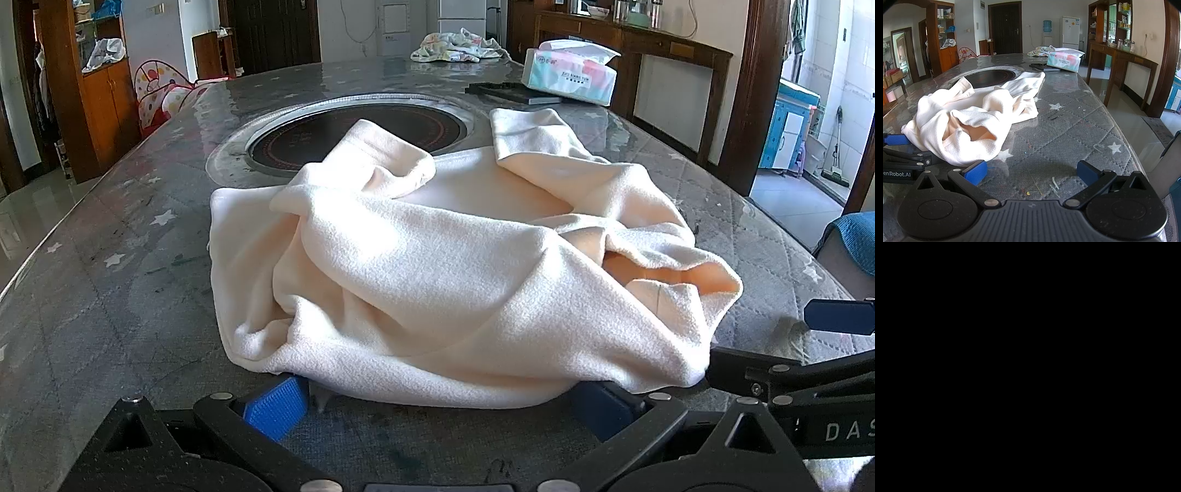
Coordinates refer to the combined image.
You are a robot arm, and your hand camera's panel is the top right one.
Prompt: I'd like the distance from the camera to the spot at 1147,120.
Response: approximately 1388mm

Prompt: Judging from the image, how far is the spot at 958,54 from the spot at 979,153?
Response: approximately 4038mm

Prompt: ok so the spot at 958,54 and the spot at 929,93, which one is further away from the camera in this shot
Response: the spot at 958,54

Prompt: If I'm looking through this camera, how far away is the spot at 979,153?
Response: approximately 142mm

Prompt: As seen in the photo, which lies farther from the camera: the spot at 971,207 or the spot at 945,71?
Response: the spot at 945,71

Prompt: How far into the scene is the spot at 962,106, counting from the camera?
Response: approximately 264mm

Prompt: In three-dimensional space, how far apart are the spot at 945,71 and the spot at 1147,120?
Response: approximately 2204mm

Prompt: Estimate the true distance between the spot at 929,93 and the spot at 962,106.
Response: approximately 253mm

